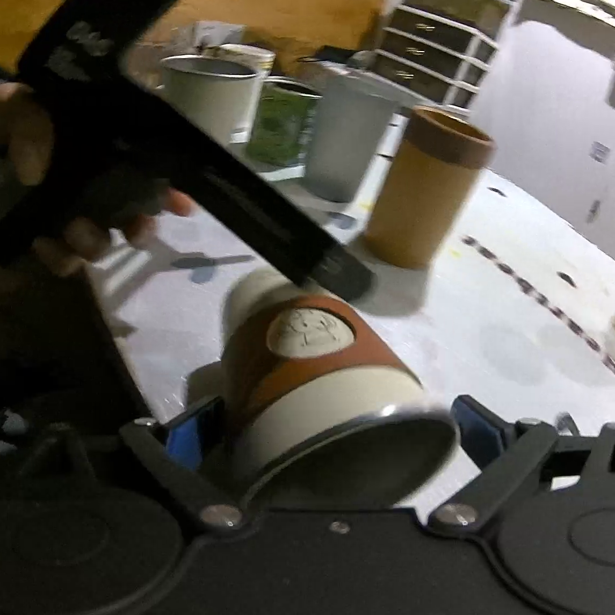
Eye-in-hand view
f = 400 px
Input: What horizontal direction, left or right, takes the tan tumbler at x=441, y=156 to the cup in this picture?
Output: left
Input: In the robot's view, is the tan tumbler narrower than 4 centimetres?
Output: no
